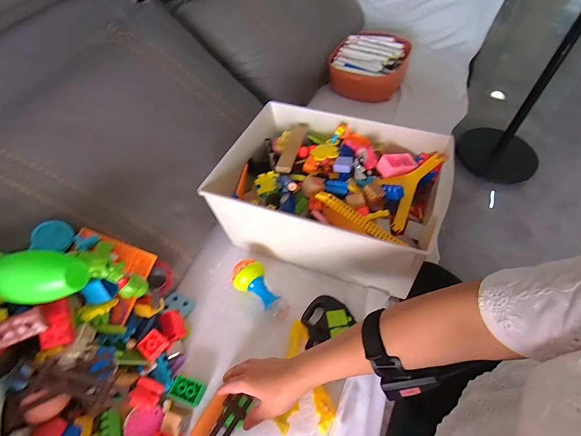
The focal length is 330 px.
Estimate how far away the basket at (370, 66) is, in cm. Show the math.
Edges: (328, 65), (408, 65)
Real span ≈ 25.7 cm
Span in pixels = 408 − 328 = 80 px
Depth = focal length × real span ÷ span in pixels = 330 × 25.7 ÷ 80 = 106.0 cm
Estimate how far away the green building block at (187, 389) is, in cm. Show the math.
Edges: (172, 384), (202, 398)
Real span ≈ 5.3 cm
Span in pixels = √((202 − 172)² + (398 − 384)²) = 33 px
Depth = focal length × real span ÷ span in pixels = 330 × 5.3 ÷ 33 = 53.0 cm
